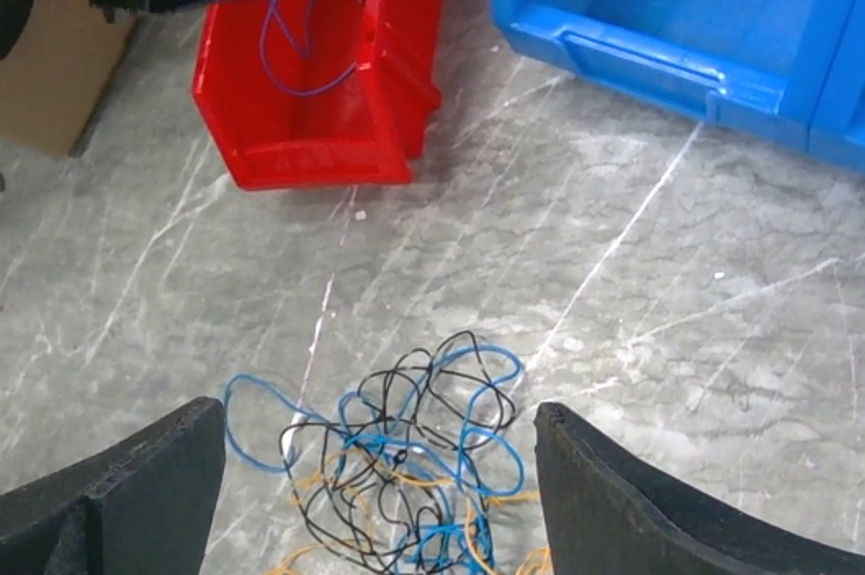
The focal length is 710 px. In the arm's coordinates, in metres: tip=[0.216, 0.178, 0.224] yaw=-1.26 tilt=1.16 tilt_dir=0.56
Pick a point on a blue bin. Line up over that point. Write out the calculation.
Blue bin: at (695, 20)
Going straight down, the gripper lands at: (617, 450)
Gap right in the image ~ 0.052 m
Gap up in the image ~ 0.207 m
Image right, in the arm's axes = (cos(yaw), sin(yaw)) = (cos(-1.26), sin(-1.26)) = (0.306, -0.952)
Image up, in the arm's axes = (-sin(yaw), cos(yaw)) = (0.952, 0.306)
Move = gap right * image right + gap up * image up = 0.052 * (0.306, -0.952) + 0.207 * (0.952, 0.306) = (0.213, 0.014) m
Target = tip + move = (0.216, 0.178) + (0.213, 0.014) = (0.429, 0.192) m
Distance to move = sqrt(0.213**2 + 0.014**2) = 0.213 m
Lined up before the move (within 0.02 m)? 0.213 >= 0.02, so no
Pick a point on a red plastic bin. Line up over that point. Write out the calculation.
Red plastic bin: at (383, 48)
Going straight down, the gripper lands at: (617, 450)
Gap right in the image ~ -0.084 m
Gap up in the image ~ 0.194 m
Image right, in the arm's axes = (cos(yaw), sin(yaw)) = (cos(-1.26), sin(-1.26)) = (0.306, -0.952)
Image up, in the arm's axes = (-sin(yaw), cos(yaw)) = (0.952, 0.306)
Move = gap right * image right + gap up * image up = -0.084 * (0.306, -0.952) + 0.194 * (0.952, 0.306) = (0.159, 0.139) m
Target = tip + move = (0.216, 0.178) + (0.159, 0.139) = (0.375, 0.317) m
Distance to move = sqrt(0.159**2 + 0.139**2) = 0.211 m
Lined up before the move (within 0.02 m)? 0.211 >= 0.02, so no
